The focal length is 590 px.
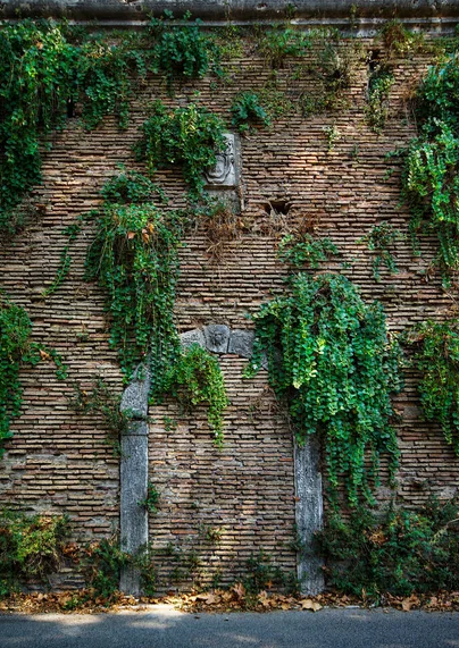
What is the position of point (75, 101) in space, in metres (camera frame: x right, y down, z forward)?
(-1.85, -2.68, 7.10)

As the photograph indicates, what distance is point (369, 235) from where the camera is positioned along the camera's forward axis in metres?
6.93

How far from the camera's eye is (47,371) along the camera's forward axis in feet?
21.3

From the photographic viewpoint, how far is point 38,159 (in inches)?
272

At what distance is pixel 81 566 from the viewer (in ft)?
20.0

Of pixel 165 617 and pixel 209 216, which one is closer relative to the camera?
pixel 165 617

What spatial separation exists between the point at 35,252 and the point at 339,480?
4242 mm

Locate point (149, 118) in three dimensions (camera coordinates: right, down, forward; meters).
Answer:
(-0.96, -2.47, 7.09)

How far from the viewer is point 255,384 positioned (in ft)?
21.5

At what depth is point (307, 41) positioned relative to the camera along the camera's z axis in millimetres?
7288

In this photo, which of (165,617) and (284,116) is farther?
(284,116)

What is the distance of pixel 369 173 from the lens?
7.09 meters

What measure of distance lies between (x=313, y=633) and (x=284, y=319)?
3043mm

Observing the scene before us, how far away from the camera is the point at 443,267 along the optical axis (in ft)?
22.6

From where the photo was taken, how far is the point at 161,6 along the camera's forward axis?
7.25 meters

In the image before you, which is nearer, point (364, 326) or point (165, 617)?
point (165, 617)

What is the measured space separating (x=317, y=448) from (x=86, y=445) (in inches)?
98.1

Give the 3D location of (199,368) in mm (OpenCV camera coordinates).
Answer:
(-326, 480, 6407)

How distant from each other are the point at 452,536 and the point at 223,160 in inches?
193

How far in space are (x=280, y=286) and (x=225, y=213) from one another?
3.47 feet

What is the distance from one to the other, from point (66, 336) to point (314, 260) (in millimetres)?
2933
